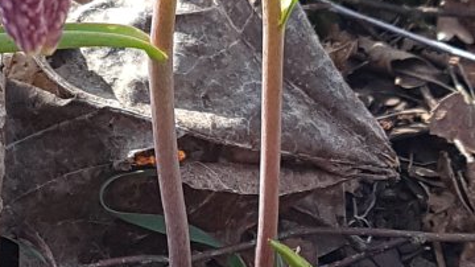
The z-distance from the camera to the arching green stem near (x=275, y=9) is 253 mm.
